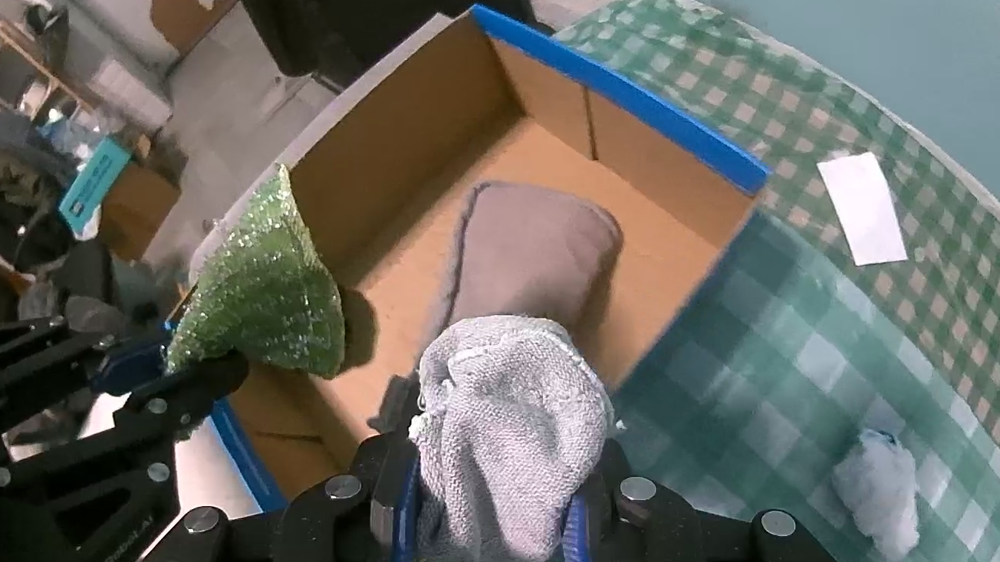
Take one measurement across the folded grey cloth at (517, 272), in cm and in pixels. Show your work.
Physical size: about 9.7 cm
Edge pixels: (452, 255), (591, 293)
Size in the image = sqrt((591 - 452)^2 + (293 - 255)^2) = 144 px
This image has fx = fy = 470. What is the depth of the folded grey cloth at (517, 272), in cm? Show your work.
Depth = focal length * physical size / size in the image = 470 * 9.7 / 144 = 31.7 cm
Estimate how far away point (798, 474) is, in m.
0.24
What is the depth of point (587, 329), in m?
0.31
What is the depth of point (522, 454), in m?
0.09
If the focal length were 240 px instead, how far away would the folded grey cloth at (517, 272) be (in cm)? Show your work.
Depth = focal length * physical size / size in the image = 240 * 9.7 / 144 = 16.2 cm
